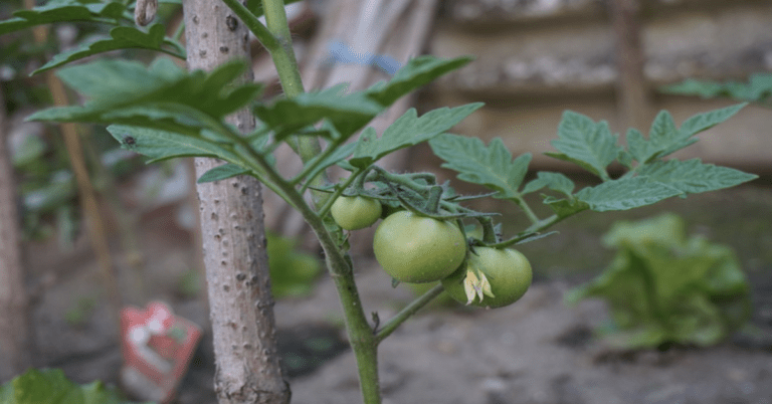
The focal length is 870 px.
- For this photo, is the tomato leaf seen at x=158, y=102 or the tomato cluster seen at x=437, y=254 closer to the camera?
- the tomato leaf
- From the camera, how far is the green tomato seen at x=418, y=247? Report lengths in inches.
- 17.4 in
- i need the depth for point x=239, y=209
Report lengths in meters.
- 0.557 m
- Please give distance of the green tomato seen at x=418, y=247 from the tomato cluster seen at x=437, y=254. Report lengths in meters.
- 0.012 m
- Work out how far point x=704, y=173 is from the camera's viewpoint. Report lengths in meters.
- 0.521 m
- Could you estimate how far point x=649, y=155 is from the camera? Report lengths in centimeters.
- 55.8 cm
